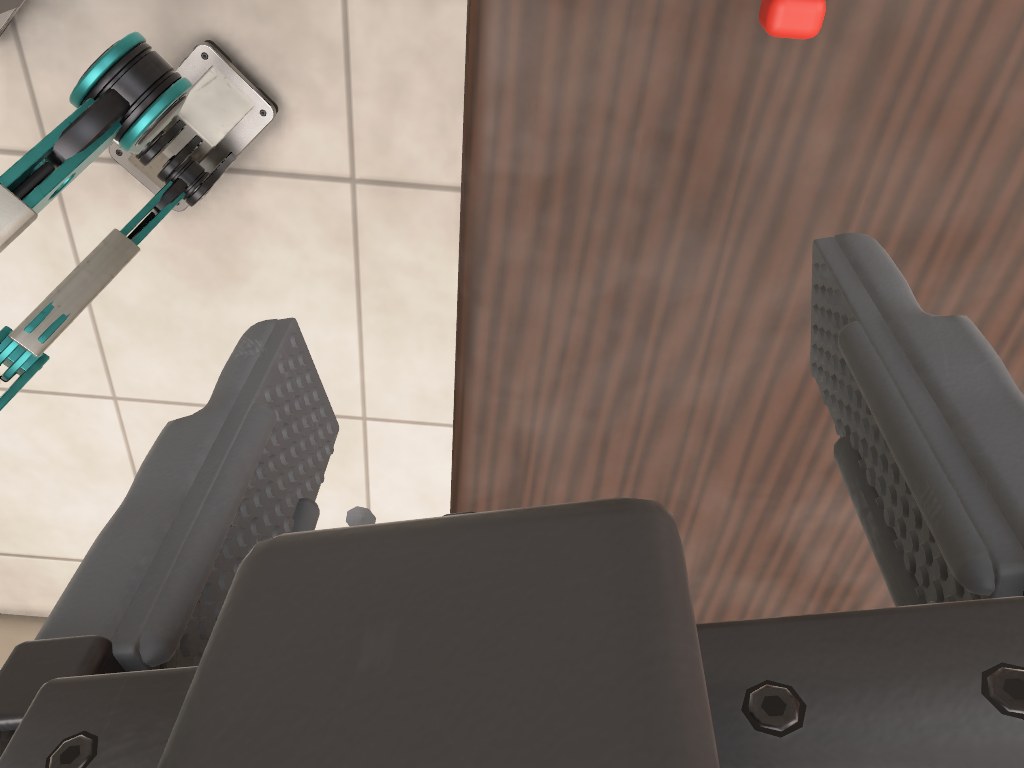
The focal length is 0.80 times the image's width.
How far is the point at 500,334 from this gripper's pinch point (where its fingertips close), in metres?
0.179

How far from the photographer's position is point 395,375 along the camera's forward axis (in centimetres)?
126.6

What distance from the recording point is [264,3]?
3.148ft

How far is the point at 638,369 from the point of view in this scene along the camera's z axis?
1.125 ft

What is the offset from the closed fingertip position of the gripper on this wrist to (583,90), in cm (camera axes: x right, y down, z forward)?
(1.6, -9.0, 11.9)

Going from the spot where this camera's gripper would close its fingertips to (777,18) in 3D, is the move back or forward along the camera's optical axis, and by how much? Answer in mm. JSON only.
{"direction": "forward", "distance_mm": 69}

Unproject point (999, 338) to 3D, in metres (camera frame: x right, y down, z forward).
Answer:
(0.193, -0.018, 0.326)

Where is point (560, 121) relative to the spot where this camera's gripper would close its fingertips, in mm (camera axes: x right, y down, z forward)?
(9, -82, 126)

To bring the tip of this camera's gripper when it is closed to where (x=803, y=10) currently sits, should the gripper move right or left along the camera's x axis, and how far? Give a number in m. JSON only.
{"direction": "right", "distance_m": 0.071}

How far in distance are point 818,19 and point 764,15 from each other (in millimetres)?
15

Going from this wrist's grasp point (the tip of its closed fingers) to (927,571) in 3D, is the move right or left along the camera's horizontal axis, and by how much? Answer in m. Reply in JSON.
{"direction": "right", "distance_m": 0.045}

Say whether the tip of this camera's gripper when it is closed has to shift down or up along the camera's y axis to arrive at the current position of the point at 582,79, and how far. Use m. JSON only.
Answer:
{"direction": "up", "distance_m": 0.093}

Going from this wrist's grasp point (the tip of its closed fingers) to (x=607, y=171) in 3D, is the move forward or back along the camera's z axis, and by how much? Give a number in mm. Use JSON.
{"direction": "forward", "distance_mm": 135}

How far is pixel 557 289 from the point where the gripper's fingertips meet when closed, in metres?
0.167

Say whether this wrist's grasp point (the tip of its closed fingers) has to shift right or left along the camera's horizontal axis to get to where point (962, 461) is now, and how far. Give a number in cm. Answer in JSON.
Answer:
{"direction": "right", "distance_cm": 4.4}

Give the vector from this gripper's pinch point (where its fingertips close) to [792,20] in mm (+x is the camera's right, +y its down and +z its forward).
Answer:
(69, -92, 68)

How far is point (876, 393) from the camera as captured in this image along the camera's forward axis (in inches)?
4.29

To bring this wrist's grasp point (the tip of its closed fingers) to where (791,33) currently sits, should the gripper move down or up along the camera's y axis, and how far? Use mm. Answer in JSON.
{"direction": "up", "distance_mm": 89}
